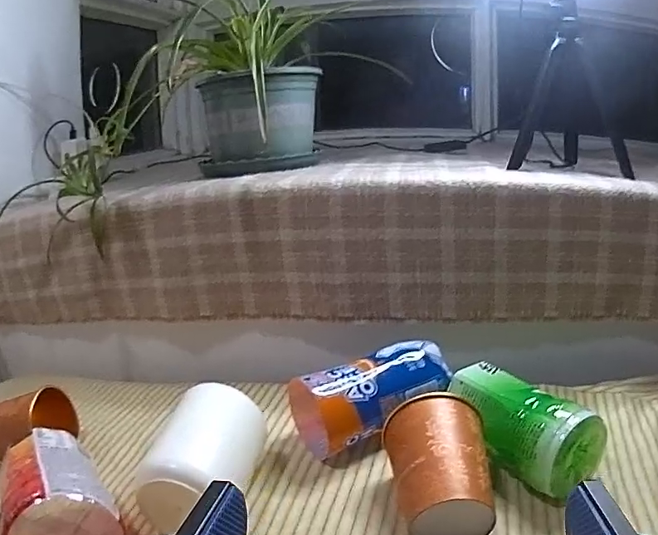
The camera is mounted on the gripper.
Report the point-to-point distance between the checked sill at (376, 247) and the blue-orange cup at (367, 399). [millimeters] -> About 145 mm, straight-line.
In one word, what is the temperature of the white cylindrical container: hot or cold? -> Unknown
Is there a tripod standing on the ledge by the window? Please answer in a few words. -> Yes, there is.
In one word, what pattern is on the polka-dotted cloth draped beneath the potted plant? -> Plaid, not polka-dotted
